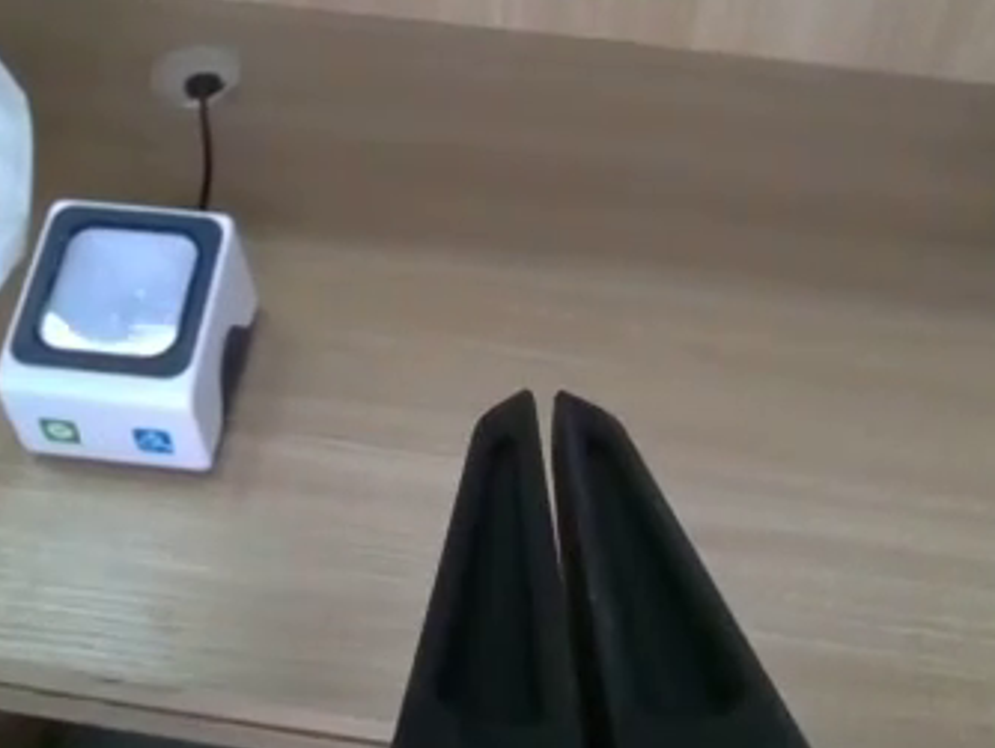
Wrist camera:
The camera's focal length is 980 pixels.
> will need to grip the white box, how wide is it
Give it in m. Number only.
0.105
